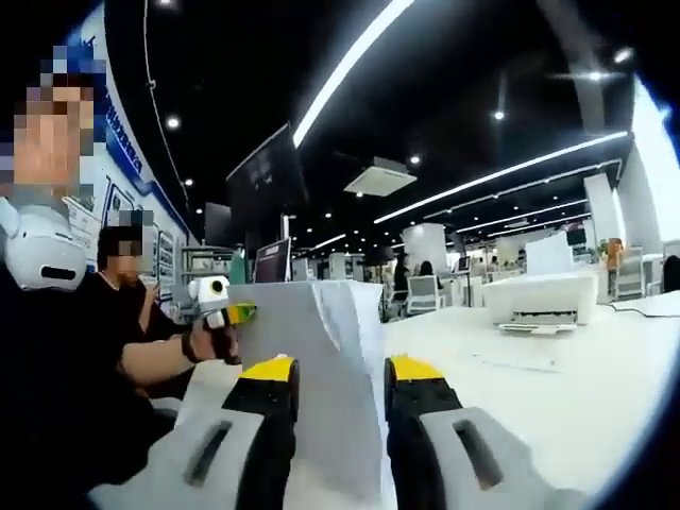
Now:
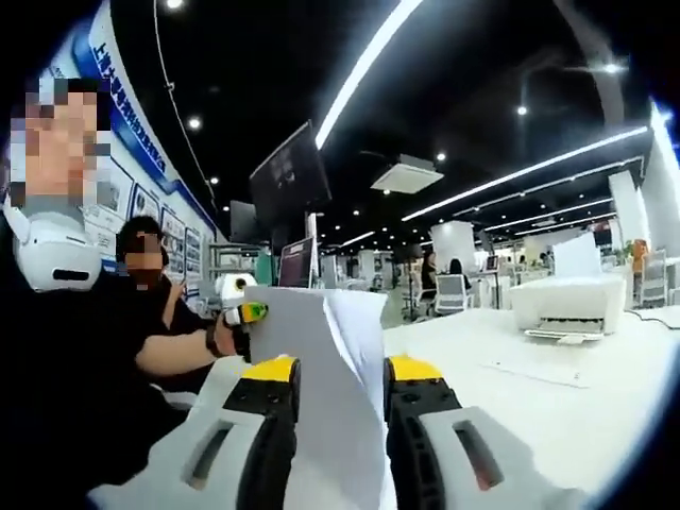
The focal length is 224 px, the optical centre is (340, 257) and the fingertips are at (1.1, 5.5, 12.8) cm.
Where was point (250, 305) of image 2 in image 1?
[237, 306]
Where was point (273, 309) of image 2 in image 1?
[262, 309]
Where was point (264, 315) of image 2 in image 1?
[252, 315]
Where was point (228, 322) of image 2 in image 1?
[211, 325]
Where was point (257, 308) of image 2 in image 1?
[246, 309]
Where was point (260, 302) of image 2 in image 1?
[249, 302]
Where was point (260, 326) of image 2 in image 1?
[249, 328]
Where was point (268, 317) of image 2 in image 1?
[257, 317]
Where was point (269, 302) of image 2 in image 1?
[257, 301]
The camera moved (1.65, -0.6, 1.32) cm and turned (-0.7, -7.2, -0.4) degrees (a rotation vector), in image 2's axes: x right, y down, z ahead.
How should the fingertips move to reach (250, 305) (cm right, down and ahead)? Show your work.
In image 1: (237, 306)
Lens distortion: too large to triangulate
Depth ≈ 28.0 cm
Right of the camera ≈ -12.2 cm
Down from the camera ≈ 6.4 cm
From the fingertips = (right, down, depth) − fingertips = (-12.2, 6.4, 28.0) − (1.1, 5.5, 12.8) = (-13.3, 0.9, 15.2) cm
Between the fingers? no
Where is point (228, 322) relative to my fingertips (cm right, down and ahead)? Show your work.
In image 1: (211, 325)
Lens distortion: too large to triangulate
Depth ≈ 30.2 cm
Right of the camera ≈ -17.1 cm
Down from the camera ≈ 9.9 cm
From the fingertips = (right, down, depth) − fingertips = (-17.1, 9.9, 30.2) − (1.1, 5.5, 12.8) = (-18.2, 4.4, 17.4) cm
Between the fingers? no
